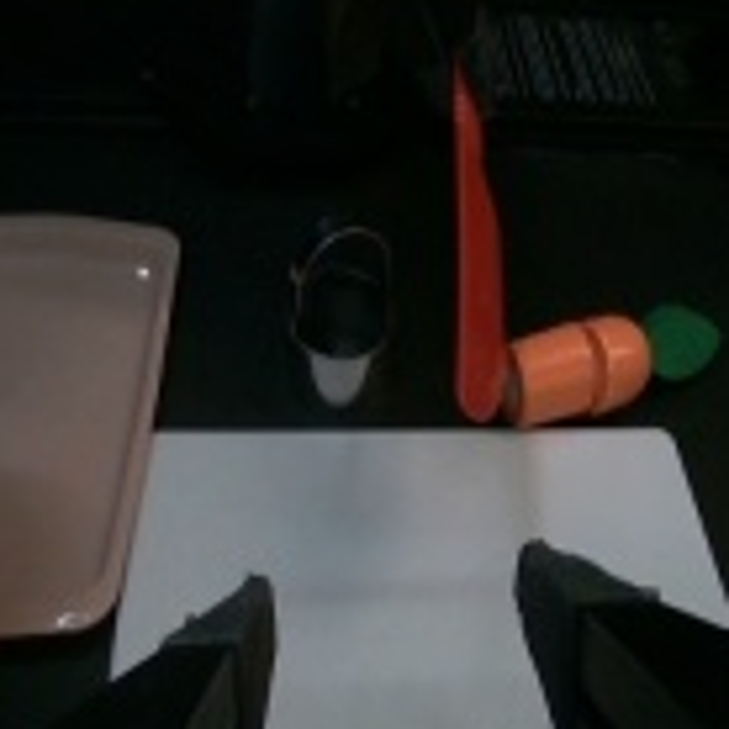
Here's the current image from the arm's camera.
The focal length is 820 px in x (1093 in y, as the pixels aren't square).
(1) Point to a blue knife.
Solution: I can't see the blue knife here.
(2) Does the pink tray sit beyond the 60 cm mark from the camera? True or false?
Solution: False.
